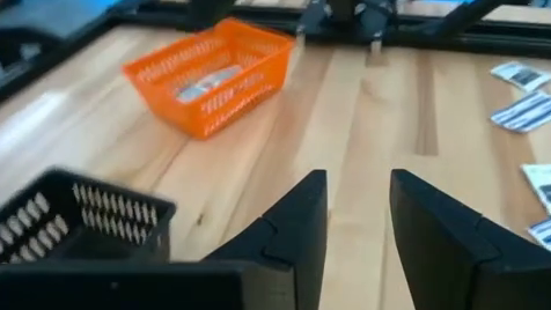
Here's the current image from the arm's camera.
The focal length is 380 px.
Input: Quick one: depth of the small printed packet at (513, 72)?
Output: 0.481 metres
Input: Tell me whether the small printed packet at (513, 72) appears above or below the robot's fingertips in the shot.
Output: above
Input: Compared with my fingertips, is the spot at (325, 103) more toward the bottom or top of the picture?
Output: top
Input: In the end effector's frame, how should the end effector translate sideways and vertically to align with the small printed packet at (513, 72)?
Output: right by 0.229 metres, down by 0.046 metres
